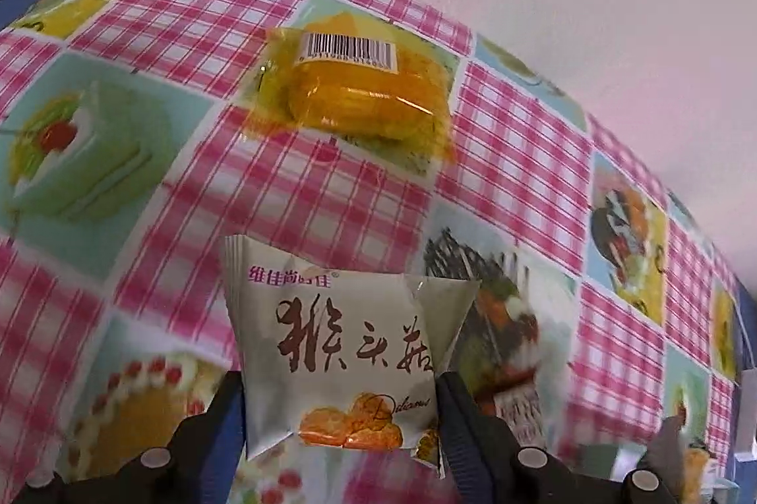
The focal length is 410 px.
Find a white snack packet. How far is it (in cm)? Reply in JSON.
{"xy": [342, 355], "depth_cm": 10.9}
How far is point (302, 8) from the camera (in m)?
0.234
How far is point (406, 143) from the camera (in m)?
0.229
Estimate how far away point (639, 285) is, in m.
0.265
